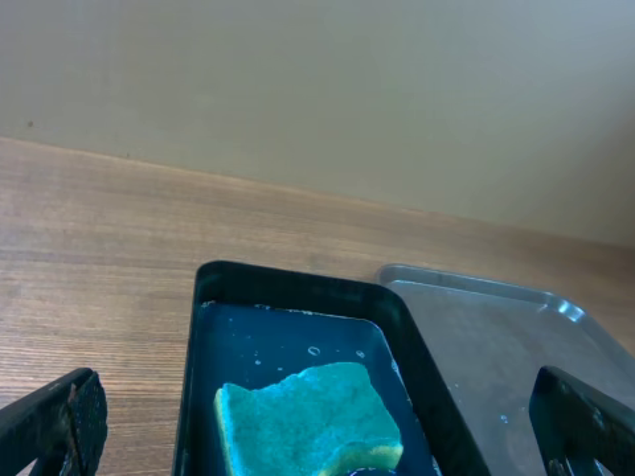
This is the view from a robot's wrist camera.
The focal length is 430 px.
### In the wrist camera image, what side-to-side and up-down translation aligns the tool tip with the green sponge in inches? Digits only. Count left and down as positive.
0.2, 5.5

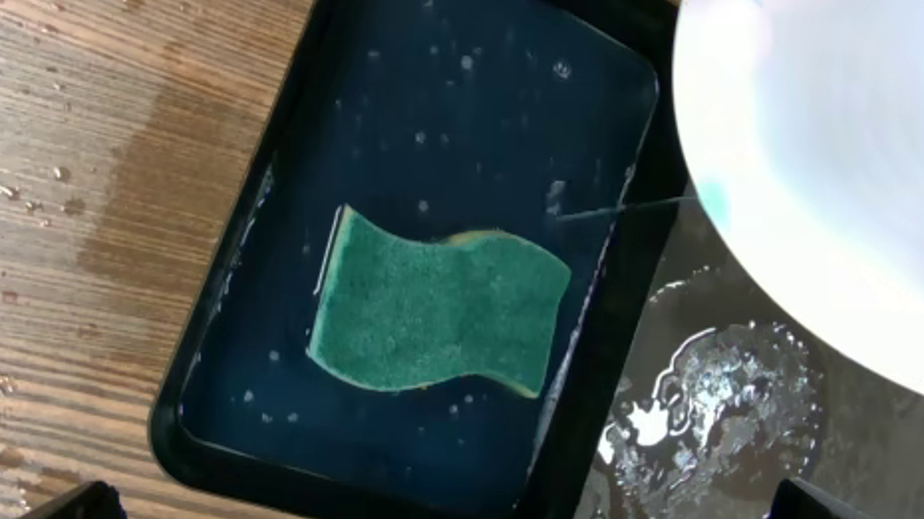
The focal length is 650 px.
### In the wrist camera image, what side-to-side and up-down translation aligns the tool tip with the tray seen at <473, 116> in inches? Digits only. Positive means left and down.
-0.5, -0.4

